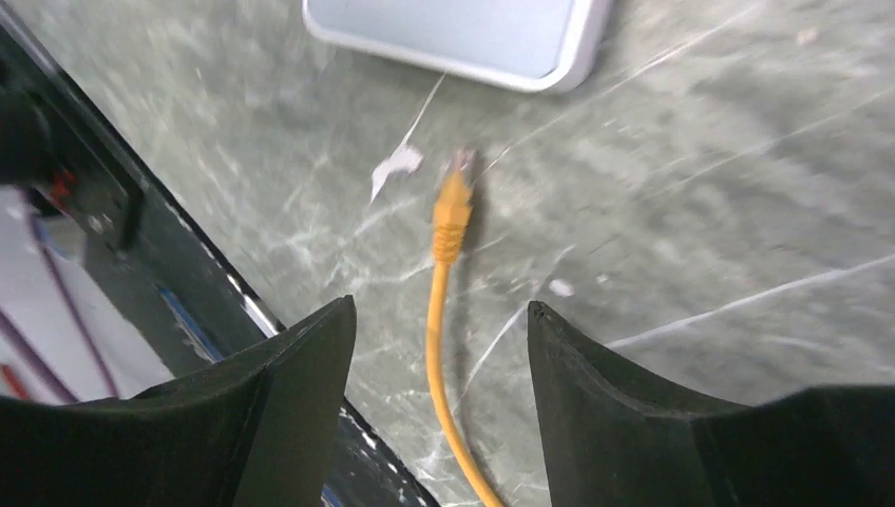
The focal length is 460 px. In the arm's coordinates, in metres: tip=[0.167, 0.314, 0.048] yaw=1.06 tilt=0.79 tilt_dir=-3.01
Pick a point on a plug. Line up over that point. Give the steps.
Plug: at (452, 217)
Going straight down, the gripper lands at: (491, 276)
Gap right in the image ≈ -0.011 m
Gap up in the image ≈ 0.025 m
Image right, in the arm's axes = (cos(yaw), sin(yaw)) = (cos(1.06), sin(1.06)) = (0.489, 0.872)
Image up, in the arm's axes = (-sin(yaw), cos(yaw)) = (-0.872, 0.489)
Move = gap right · image right + gap up · image up = -0.011 · (0.489, 0.872) + 0.025 · (-0.872, 0.489) = (-0.027, 0.003) m
Target = tip + move = (0.167, 0.314) + (-0.027, 0.003) = (0.140, 0.317) m
Length of the move = √((-0.027)² + 0.003²) = 0.027 m
Lined up to begin with (within 0.02 m)? 0.027 ≥ 0.02, so no
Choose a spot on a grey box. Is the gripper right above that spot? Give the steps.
Grey box: at (464, 32)
Going straight down, the gripper lands at: (491, 276)
Gap right in the image ≈ 0.002 m
Gap up in the image ≈ 0.085 m
Image right, in the arm's axes = (cos(yaw), sin(yaw)) = (cos(1.06), sin(1.06)) = (0.489, 0.872)
Image up, in the arm's axes = (-sin(yaw), cos(yaw)) = (-0.872, 0.489)
Move = gap right · image right + gap up · image up = 0.002 · (0.489, 0.872) + 0.085 · (-0.872, 0.489) = (-0.073, 0.043) m
Target = tip + move = (0.167, 0.314) + (-0.073, 0.043) = (0.094, 0.357) m
Length of the move = √((-0.073)² + 0.043²) = 0.085 m
Lined up (within 0.02 m)? 0.085 ≥ 0.02, so no
